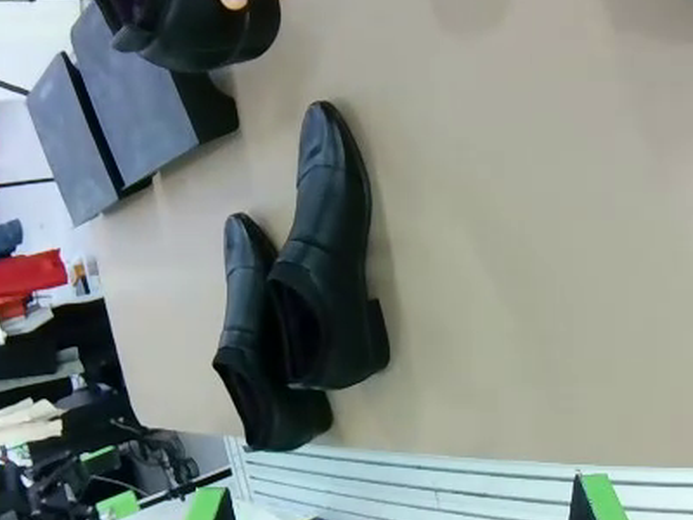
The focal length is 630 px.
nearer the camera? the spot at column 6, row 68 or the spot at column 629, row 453 The spot at column 629, row 453
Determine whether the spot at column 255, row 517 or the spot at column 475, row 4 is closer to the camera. The spot at column 475, row 4
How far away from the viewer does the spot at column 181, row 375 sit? About 94.4 cm
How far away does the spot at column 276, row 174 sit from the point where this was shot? About 69.7 cm
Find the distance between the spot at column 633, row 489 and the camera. About 57.1 cm
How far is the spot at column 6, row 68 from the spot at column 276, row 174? About 311.7 cm
